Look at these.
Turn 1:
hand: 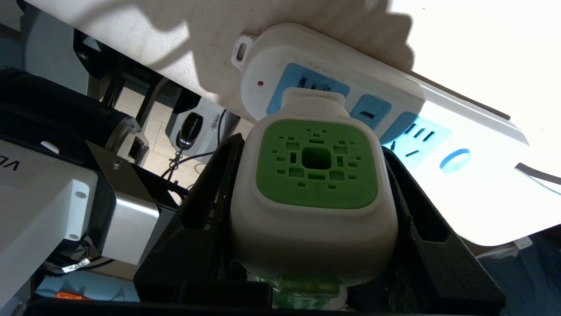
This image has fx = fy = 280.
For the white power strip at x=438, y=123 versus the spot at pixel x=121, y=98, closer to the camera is the white power strip at x=438, y=123.
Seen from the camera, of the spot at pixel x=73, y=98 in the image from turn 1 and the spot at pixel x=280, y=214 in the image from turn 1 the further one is the spot at pixel x=73, y=98 in the image from turn 1.
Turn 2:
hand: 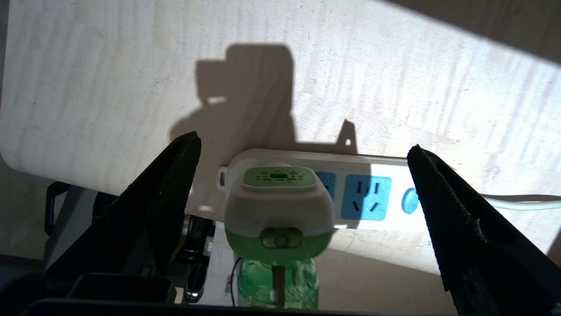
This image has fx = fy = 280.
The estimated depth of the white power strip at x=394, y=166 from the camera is two hundred twelve millimetres.
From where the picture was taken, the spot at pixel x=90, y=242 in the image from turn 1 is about four hundred thirteen millimetres away.
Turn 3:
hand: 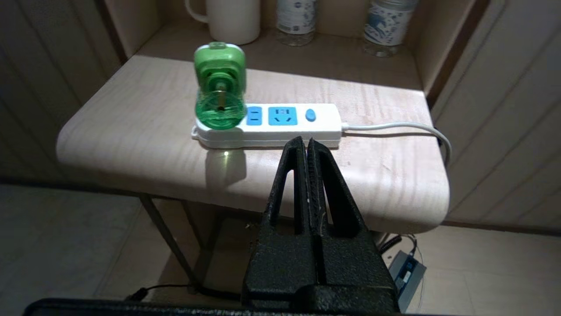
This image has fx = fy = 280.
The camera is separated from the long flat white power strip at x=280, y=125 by three hundred sixteen millimetres.
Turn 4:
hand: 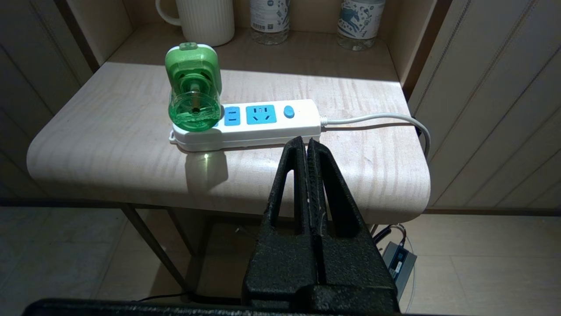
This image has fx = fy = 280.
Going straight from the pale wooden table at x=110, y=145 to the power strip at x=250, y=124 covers one hundred seventy millimetres.
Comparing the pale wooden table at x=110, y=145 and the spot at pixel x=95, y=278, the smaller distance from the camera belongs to the pale wooden table at x=110, y=145.
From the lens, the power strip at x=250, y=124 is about three hundred nine millimetres away.
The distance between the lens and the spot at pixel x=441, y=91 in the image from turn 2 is two hundred twenty-seven millimetres.
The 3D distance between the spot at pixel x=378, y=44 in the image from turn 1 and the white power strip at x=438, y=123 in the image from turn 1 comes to fifty-seven millimetres.
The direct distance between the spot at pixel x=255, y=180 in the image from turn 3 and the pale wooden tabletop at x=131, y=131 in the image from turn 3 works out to one hundred seventy-three millimetres.
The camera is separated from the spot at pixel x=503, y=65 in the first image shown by one hundred sixty millimetres.
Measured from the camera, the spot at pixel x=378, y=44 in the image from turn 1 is one hundred fifty-seven millimetres away.
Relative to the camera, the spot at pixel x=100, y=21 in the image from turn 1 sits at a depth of one hundred sixty-one millimetres.
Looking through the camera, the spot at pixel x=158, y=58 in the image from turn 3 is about four hundred sixty-nine millimetres away.
